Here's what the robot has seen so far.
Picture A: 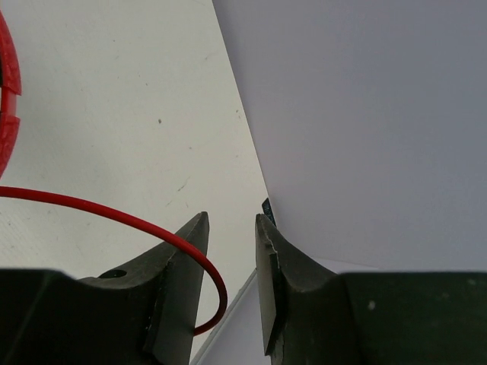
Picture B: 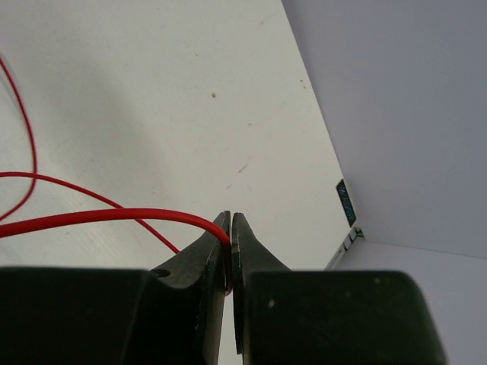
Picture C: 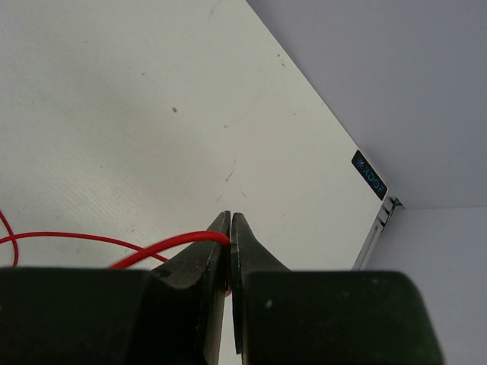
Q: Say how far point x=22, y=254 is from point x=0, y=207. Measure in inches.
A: 2.0 inches
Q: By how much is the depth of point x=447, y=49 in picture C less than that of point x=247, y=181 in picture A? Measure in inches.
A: 11.4 inches
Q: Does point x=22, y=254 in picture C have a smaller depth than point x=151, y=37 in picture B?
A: yes
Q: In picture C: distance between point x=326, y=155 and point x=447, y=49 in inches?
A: 8.4 inches
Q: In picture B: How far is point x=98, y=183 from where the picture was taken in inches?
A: 12.3 inches
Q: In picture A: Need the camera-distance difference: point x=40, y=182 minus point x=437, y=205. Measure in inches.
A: -7.9 inches
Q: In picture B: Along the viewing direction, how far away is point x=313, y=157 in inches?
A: 21.8 inches
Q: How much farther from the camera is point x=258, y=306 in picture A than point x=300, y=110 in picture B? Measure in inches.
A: 5.3 inches
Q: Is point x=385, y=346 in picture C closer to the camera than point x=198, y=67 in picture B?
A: yes
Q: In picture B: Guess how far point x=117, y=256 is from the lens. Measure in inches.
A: 12.8 inches
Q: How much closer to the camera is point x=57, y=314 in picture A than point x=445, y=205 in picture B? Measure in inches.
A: 19.2 inches
